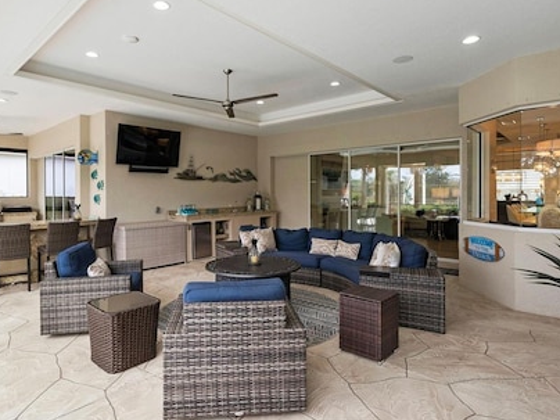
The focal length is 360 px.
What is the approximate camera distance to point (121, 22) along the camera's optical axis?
11.1ft

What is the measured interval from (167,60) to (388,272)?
365 centimetres

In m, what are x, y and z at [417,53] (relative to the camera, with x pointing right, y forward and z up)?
(1.53, 4.08, 1.77)

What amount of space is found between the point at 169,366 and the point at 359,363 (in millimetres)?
1576

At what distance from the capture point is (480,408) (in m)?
2.49

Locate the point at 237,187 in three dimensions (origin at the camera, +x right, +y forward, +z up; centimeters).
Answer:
(-108, 879, 57)

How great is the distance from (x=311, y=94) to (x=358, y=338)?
445 centimetres

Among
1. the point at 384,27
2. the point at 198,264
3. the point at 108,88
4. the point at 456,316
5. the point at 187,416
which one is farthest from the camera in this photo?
the point at 198,264

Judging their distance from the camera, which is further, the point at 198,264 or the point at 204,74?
the point at 198,264

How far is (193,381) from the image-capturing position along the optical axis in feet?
7.39

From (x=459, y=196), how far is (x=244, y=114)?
170 inches

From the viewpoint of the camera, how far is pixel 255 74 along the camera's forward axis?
5013mm

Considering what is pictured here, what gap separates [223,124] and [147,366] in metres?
5.43

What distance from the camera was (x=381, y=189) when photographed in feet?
24.5

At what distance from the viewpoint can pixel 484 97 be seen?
15.9ft

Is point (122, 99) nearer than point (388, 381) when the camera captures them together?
No

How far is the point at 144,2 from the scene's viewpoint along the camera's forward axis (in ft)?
9.84

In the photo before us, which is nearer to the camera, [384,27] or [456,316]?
[384,27]

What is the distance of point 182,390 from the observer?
88.3 inches

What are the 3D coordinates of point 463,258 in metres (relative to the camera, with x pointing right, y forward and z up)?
(2.65, 5.45, -0.69)

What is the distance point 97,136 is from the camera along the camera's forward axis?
20.5 feet

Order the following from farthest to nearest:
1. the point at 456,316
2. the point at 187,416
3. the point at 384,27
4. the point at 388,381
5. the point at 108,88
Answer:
the point at 108,88
the point at 456,316
the point at 384,27
the point at 388,381
the point at 187,416

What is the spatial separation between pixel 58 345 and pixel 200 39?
3.37m
